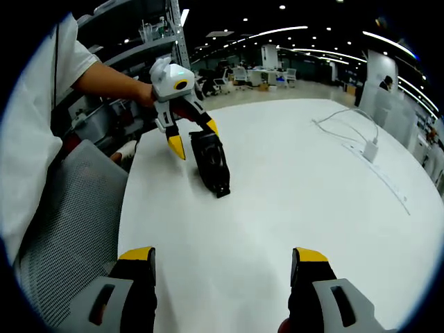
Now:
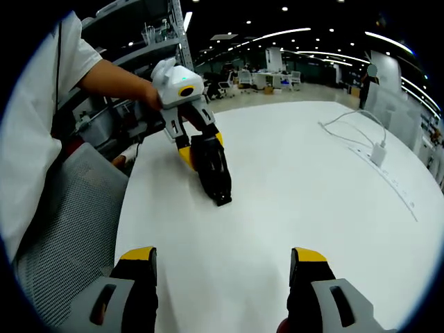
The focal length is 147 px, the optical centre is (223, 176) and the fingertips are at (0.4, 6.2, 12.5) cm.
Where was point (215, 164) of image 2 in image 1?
[215, 158]
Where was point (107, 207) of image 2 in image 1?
[107, 202]
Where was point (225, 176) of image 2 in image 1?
[225, 171]
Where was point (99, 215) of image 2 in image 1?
[99, 211]
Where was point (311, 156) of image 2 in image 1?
[305, 152]
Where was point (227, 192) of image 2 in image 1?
[226, 185]
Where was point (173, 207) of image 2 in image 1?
[173, 201]
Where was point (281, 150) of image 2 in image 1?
[276, 147]
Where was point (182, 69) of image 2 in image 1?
[177, 67]
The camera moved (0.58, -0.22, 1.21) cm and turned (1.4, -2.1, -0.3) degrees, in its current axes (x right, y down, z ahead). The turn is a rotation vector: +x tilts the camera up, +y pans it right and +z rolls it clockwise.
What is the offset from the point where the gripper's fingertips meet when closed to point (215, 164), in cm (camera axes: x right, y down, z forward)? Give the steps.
Match in image 1: (215, 158)
Lens distortion: small
With the camera's turn undone = (215, 158) rotated by (-1.4, 2.1, 0.3) degrees = (220, 162)
Parallax in x = 220 - 215 = 5 px, too small to triangulate
Estimated depth ~ 20.0 cm
Right of the camera = (x - centre x) * depth / focal length = (215 - 223) * 20.0 / 147 = -1.1 cm
Down from the camera = (y - centre y) * depth / focal length = (164 - 176) * 20.0 / 147 = -1.6 cm
From the fingertips = (right, down, depth) - fingertips = (-1.1, -1.6, 20.0) - (0.4, 6.2, 12.5) = (-1.5, -7.8, 7.5) cm
Between the fingers? no
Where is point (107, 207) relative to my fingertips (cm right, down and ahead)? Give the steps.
Match in image 1: (107, 202)
Lens distortion: too large to triangulate
Estimated depth ~ 23.0 cm
Right of the camera ~ -24.1 cm
Down from the camera ~ 6.3 cm
From the fingertips = (right, down, depth) - fingertips = (-24.1, 6.3, 23.0) - (0.4, 6.2, 12.5) = (-24.5, 0.1, 10.5) cm
Between the fingers? no
